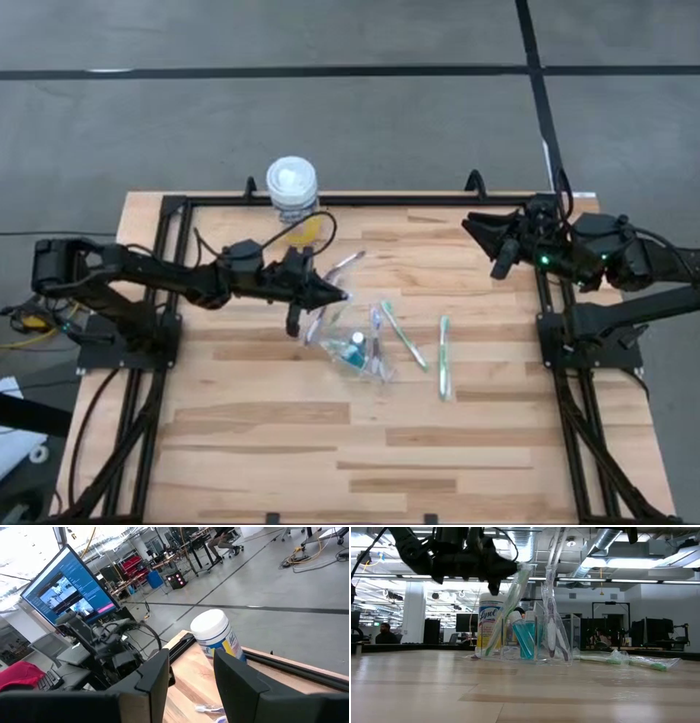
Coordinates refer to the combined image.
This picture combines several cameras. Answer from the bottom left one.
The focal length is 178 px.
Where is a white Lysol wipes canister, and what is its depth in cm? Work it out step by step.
Position in the image: (218, 636)
Opposite edges: (200, 647), (234, 632)
Span in the image = √((234 − 200)² + (647 − 632)²) = 37 px
True span ≈ 10.2 cm
Distance from the camera = focal length × true span / span in the image = 178 × 10.2 / 37 = 49.1 cm
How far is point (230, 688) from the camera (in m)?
0.080
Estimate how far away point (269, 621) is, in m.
2.105
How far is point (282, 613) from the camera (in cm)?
208.8
